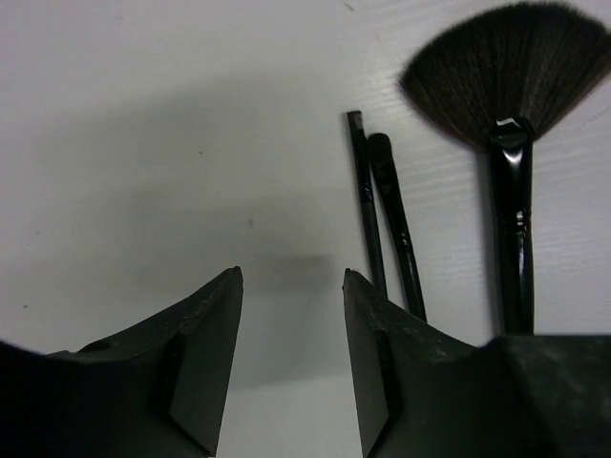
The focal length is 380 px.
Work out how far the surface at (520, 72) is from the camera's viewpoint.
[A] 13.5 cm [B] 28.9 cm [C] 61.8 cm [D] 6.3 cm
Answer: [A]
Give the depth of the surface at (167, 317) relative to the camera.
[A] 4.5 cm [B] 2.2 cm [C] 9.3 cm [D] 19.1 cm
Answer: [C]
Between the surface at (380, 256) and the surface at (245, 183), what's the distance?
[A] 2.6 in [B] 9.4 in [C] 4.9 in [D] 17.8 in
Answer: [A]
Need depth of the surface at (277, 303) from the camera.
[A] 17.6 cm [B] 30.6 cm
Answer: [A]
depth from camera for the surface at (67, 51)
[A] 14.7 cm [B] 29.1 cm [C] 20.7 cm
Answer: [A]
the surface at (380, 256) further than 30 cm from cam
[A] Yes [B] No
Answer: [B]
